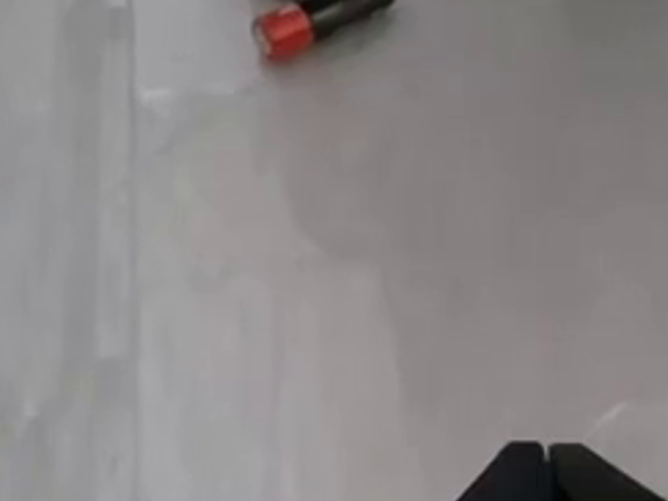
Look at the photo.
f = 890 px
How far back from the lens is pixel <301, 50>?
About 30.6 centimeters.
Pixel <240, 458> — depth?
About 21.6 centimeters.
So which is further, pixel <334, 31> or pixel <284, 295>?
Pixel <334, 31>.
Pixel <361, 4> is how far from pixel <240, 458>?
About 16.2 centimeters.
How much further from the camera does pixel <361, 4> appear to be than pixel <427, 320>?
About 6.9 centimeters.
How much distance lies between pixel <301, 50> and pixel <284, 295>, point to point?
About 9.9 centimeters.
